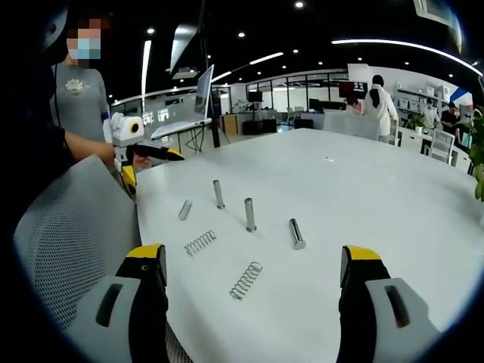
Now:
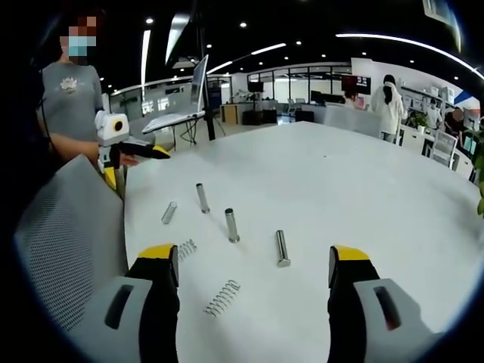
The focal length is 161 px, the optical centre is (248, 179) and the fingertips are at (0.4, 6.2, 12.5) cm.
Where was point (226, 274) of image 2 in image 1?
[248, 257]
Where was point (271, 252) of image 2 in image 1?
[286, 237]
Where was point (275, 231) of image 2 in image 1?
[289, 220]
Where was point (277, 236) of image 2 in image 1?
[291, 224]
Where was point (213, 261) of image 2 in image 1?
[234, 248]
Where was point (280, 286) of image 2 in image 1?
[297, 267]
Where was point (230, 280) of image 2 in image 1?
[253, 262]
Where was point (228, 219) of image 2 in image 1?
[246, 208]
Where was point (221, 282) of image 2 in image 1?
[244, 265]
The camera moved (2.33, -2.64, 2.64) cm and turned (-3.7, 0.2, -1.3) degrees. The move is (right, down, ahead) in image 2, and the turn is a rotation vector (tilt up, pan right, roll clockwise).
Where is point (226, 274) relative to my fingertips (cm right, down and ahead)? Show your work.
Same point in image 1: (248, 257)
Lens distortion: too large to triangulate
Estimated depth ≈ 17.5 cm
Right of the camera ≈ -2.7 cm
Down from the camera ≈ 11.9 cm
Offset = (right, down, depth) - fingertips = (-2.7, 11.9, 17.5) - (0.4, 6.2, 12.5) = (-3.1, 5.7, 5.0) cm
Would the fingertips close on that exact spot? no
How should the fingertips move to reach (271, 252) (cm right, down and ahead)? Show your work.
Same point in image 1: (286, 237)
Lens distortion: small
Corrected for the turn = (286, 237) rotated by (3.7, -0.2, 1.3) degrees = (283, 226)
Disparity in y = 226 - 252 = -26 px
Pixels from centre = 226 - 179 = 47 px
Depth = (focal length × move down - pixels from centre × move ahead) / disparity = (161 × (-2.64) - 47 × 2.64) / (-26) = (-425.04 - 124.08) / (-26) = -549.12 / (-26) = 21.1 cm
Right of the camera ≈ 3.3 cm
Down from the camera ≈ 10.4 cm
Offset = (right, down, depth) - fingertips = (3.3, 10.4, 21.1) - (0.4, 6.2, 12.5) = (2.9, 4.2, 8.6) cm
Would the fingertips close on that exact spot? no
